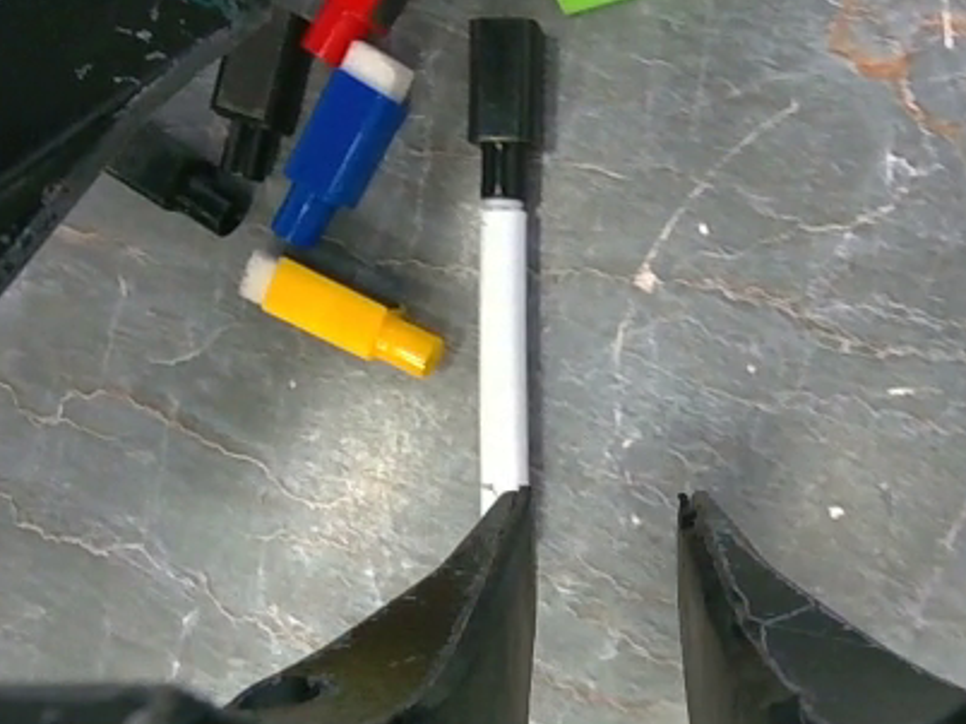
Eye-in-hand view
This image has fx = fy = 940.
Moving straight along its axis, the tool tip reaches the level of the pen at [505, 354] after 44 millimetres.
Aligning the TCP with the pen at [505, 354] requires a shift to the left.
